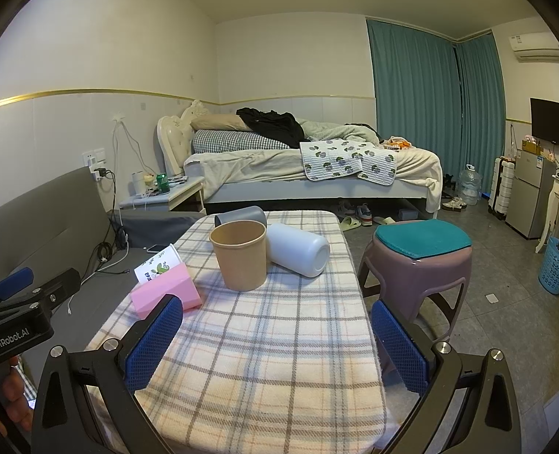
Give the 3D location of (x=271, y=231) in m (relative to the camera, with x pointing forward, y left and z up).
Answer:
(0.386, 0.014, -0.007)

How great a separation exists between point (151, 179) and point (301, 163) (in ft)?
3.36

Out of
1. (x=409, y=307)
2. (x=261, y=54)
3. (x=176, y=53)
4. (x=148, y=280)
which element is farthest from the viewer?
(x=261, y=54)

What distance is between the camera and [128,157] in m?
1.16

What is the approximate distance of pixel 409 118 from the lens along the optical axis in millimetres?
2565

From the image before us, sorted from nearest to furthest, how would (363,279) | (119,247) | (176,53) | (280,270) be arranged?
(280,270)
(363,279)
(119,247)
(176,53)

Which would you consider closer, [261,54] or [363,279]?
[363,279]

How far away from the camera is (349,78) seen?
243.8 centimetres

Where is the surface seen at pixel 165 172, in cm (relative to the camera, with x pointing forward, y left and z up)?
(159.8, 90.2, 43.8)

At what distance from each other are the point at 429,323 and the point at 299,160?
4.141 ft

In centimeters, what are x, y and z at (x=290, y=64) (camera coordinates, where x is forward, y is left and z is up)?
(242.4, -14.3, 213.3)

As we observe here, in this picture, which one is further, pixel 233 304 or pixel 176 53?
pixel 176 53

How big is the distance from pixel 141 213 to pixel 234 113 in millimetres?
2298

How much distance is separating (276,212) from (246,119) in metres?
1.43

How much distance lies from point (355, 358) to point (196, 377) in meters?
0.18

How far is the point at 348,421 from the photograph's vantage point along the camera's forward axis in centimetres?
14.6

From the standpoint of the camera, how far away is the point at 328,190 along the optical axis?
5.021ft

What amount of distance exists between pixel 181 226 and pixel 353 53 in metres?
3.07

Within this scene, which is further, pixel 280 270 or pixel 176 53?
pixel 176 53

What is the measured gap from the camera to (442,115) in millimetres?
2425

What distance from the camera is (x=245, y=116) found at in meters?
1.76

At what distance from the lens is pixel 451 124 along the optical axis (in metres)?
2.43

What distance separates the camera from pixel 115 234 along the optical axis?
2.954ft
